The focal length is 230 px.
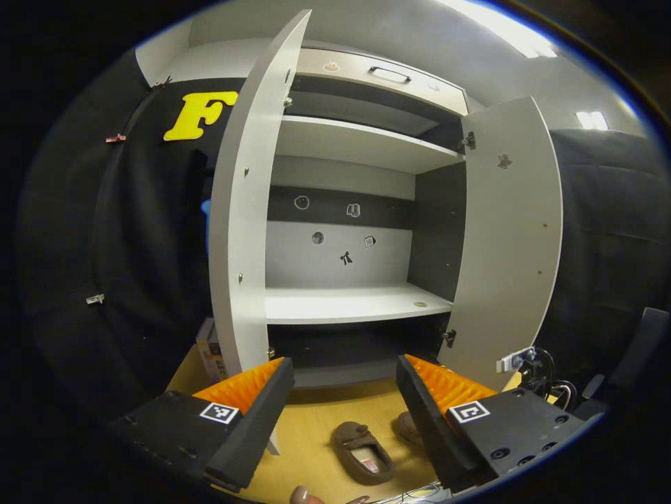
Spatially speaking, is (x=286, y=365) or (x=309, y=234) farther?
(x=309, y=234)

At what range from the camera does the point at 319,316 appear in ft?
1.40

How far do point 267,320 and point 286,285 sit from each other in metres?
0.24

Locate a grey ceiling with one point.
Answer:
[429,42]

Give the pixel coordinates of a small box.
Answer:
[207,348]

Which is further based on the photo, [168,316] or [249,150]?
[168,316]

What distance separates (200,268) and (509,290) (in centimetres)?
96.4

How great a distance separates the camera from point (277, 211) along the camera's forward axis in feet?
2.12

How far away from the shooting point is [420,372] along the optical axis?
10.9 cm

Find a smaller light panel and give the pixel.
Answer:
[588, 119]

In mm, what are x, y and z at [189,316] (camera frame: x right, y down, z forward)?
(-606, 294, 745)

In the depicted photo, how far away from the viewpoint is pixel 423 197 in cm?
69.2

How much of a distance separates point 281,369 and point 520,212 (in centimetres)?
49.1

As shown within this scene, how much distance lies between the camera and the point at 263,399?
0.09 m

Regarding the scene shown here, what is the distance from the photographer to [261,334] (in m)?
0.33

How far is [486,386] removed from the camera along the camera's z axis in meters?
0.33

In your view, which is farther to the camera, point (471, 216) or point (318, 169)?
point (318, 169)

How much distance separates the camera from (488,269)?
1.360 ft

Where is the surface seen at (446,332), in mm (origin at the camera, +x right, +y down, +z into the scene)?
(295, 245, 506)

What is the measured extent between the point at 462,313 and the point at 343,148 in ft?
1.91
